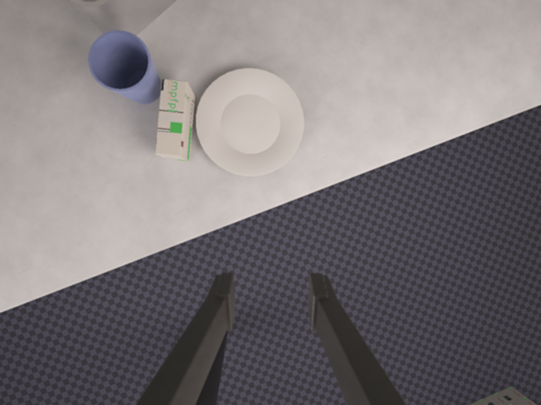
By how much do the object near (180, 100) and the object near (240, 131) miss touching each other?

0.7 centimetres.

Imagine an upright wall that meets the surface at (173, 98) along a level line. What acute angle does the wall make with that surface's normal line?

0°.

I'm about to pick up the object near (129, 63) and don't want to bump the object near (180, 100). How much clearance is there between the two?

1.0 centimetres.

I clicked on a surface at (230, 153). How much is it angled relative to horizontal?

23°.

